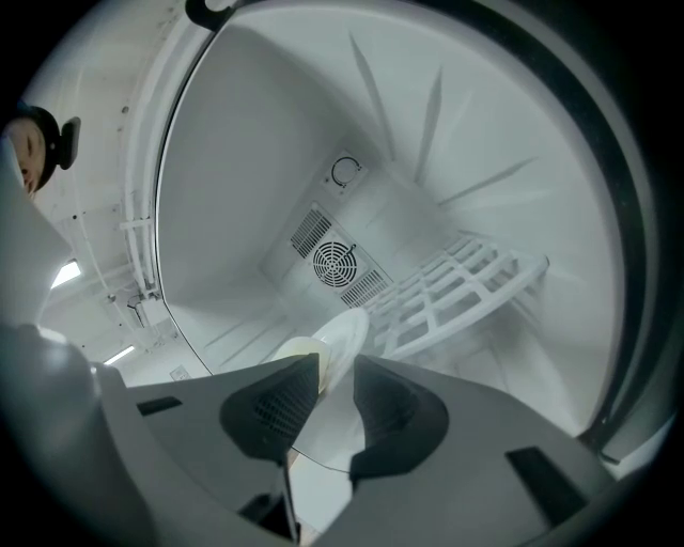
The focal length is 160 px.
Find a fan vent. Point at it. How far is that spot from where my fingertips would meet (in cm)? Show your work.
Where the fingertips would meet: at (328, 350), depth: about 10.7 cm
Fan vent: at (331, 261), depth: about 26.7 cm
Forward = object depth - fingertip depth = 26.7 - 10.7 = 16.0 cm
Right of the fingertips: about -0.4 cm
Down from the fingertips: about -7.5 cm
Straight-line distance = sqrt(forward^2 + right^2 + down^2) = sqrt(16.0^2 + (-0.4)^2 + (-7.5)^2) = 17.7 cm
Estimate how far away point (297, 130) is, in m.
0.145
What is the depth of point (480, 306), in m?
0.066
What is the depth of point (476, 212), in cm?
9.2
